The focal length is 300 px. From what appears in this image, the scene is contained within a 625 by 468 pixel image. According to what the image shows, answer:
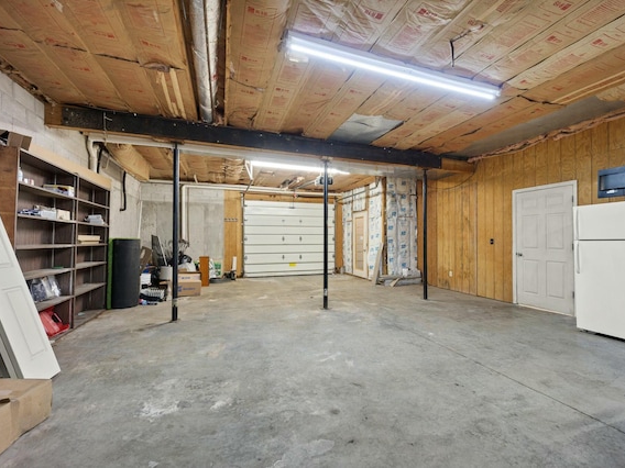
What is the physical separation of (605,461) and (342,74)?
3150 millimetres

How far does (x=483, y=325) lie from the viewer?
3.78 metres

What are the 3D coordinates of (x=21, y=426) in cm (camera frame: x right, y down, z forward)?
(-160, 107, 172)

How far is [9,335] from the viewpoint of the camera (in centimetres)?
213

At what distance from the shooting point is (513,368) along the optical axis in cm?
251

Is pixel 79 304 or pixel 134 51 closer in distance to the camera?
pixel 134 51

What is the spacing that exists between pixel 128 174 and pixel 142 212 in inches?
65.4

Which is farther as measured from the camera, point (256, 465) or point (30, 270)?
point (30, 270)

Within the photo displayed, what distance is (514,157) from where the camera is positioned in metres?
5.04

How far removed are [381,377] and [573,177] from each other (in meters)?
4.19

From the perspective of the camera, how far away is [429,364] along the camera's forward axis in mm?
2623

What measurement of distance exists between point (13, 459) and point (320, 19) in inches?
121

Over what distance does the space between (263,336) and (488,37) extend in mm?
3516

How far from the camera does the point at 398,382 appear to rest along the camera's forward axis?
2.29m

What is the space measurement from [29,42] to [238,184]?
6.29 m

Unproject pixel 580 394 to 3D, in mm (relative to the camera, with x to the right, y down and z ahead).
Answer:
(1926, 1156, 2051)

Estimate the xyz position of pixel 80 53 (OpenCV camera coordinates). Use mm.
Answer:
(-1921, -1507, 2562)

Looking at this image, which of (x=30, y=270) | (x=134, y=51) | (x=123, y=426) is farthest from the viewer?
(x=30, y=270)

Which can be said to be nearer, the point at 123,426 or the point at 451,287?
the point at 123,426

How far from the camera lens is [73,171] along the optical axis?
3601 mm

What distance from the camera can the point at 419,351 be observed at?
2.94 metres

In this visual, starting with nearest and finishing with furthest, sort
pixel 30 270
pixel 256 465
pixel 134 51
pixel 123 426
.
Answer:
pixel 256 465 < pixel 123 426 < pixel 134 51 < pixel 30 270

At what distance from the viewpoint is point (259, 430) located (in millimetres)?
1747
